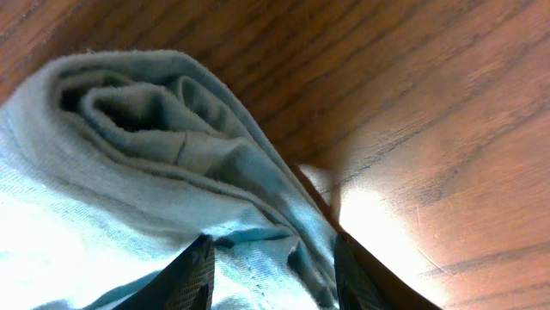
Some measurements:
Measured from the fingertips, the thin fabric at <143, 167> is 5 cm away.
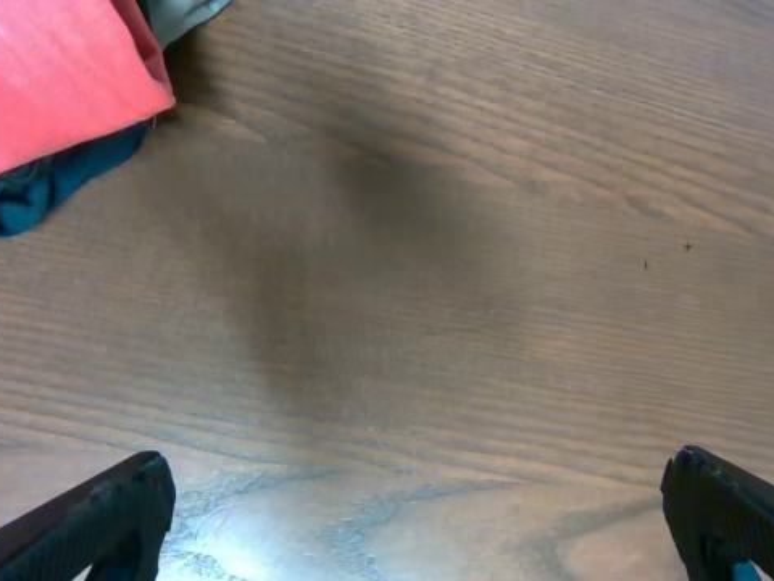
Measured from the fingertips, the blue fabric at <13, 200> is 26 cm away.
